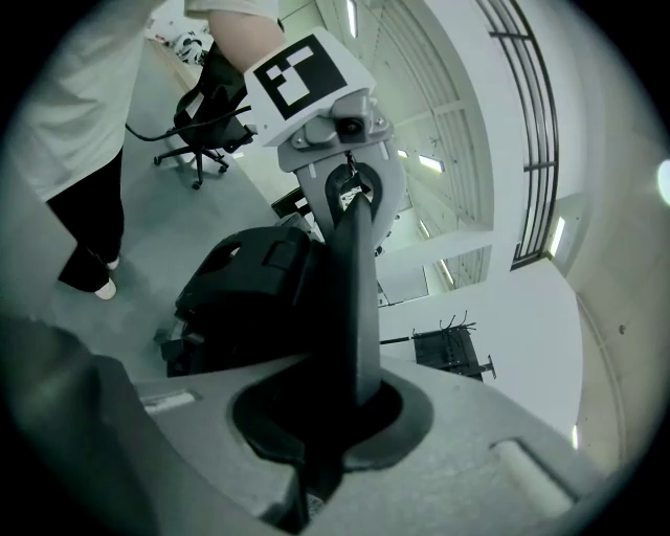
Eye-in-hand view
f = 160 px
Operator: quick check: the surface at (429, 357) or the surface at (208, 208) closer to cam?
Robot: The surface at (208, 208).
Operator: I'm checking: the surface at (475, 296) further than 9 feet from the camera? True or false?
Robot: False.
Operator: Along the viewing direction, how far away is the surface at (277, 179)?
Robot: 7.3 feet.
